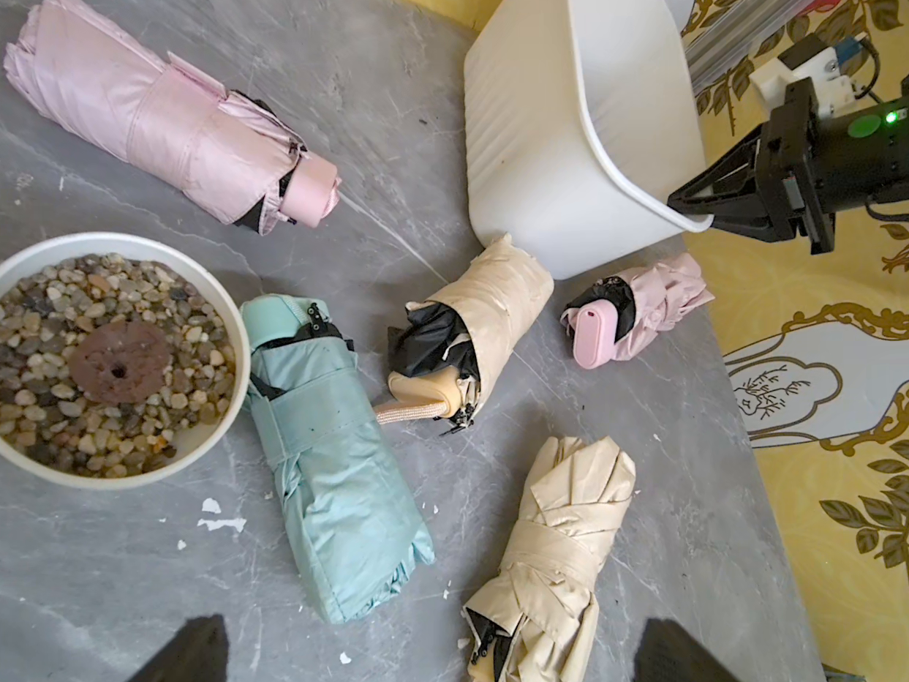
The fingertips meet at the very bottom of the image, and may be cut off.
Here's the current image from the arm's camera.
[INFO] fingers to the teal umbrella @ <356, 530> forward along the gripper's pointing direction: 12.1 cm
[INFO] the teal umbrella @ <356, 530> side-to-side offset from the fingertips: Left: 3.4 cm
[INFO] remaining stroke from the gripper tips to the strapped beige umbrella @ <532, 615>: 13.4 cm
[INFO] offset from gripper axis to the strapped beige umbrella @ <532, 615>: Right: 6.3 cm; down: 16.4 cm
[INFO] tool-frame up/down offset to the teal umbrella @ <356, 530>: Down: 8.9 cm
